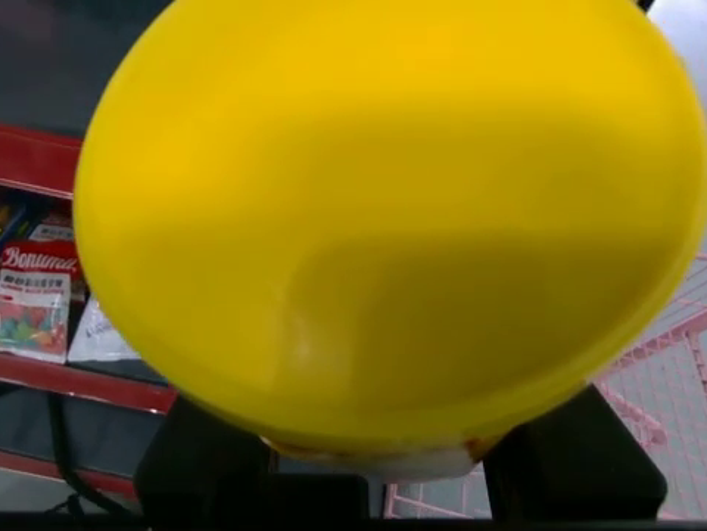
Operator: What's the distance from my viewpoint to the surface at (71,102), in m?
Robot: 0.315
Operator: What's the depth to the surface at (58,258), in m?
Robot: 0.665
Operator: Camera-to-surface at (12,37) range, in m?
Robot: 0.353
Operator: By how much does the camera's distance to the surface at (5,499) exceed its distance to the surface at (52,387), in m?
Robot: 0.291
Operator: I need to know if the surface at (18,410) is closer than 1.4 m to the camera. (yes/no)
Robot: yes
